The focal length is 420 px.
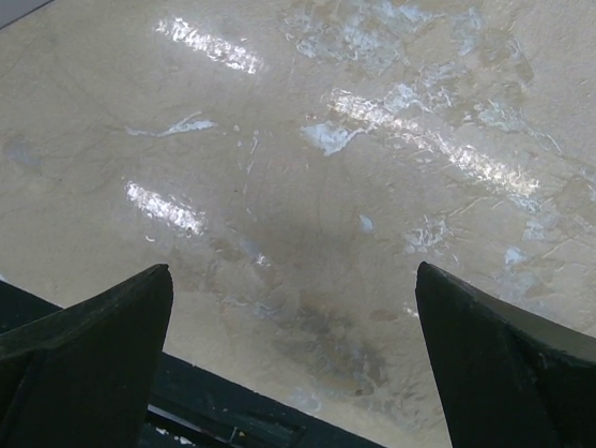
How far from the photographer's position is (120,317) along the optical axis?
10.5 cm

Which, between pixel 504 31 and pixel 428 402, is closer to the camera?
pixel 504 31

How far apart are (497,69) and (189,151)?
157 mm

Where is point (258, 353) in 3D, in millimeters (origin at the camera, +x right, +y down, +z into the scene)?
(-21, 70, 227)

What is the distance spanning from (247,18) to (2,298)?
201mm

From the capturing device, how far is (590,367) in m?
0.061

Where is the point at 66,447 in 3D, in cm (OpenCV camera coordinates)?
(-4.5, 4.3, 8.1)

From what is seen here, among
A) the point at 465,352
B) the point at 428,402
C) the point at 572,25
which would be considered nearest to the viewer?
the point at 465,352

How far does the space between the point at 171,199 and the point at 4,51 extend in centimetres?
11.4

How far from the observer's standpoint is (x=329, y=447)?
0.765 ft

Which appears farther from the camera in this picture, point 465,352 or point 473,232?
point 473,232

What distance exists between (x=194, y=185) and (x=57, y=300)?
0.101m

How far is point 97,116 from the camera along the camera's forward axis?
21.5 cm

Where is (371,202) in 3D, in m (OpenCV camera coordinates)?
(0.037, -0.011, 0.213)

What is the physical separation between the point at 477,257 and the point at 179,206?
0.156 meters

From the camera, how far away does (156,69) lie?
0.691ft

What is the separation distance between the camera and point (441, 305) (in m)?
0.124

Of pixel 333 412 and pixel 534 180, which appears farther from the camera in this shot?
pixel 333 412

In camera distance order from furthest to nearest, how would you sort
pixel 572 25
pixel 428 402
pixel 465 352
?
pixel 428 402 → pixel 572 25 → pixel 465 352

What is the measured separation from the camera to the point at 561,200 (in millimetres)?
208

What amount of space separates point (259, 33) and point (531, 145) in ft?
0.474

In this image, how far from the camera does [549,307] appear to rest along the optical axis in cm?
21.5

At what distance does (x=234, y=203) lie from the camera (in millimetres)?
217
